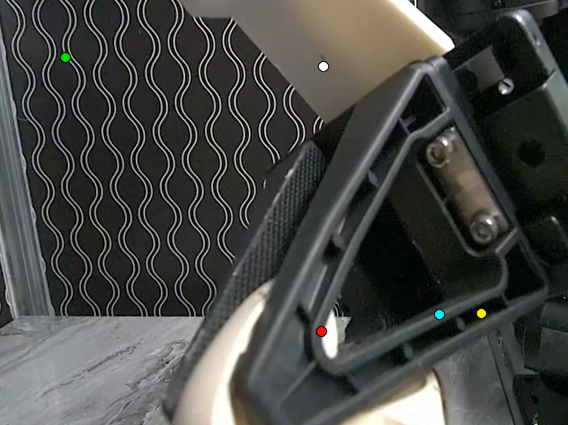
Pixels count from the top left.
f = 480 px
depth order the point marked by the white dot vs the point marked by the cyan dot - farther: the point marked by the white dot
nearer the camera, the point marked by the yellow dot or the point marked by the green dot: the point marked by the yellow dot
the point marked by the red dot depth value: 8.5 centimetres
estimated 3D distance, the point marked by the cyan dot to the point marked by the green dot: 80.9 centimetres
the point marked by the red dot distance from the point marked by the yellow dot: 4.5 centimetres
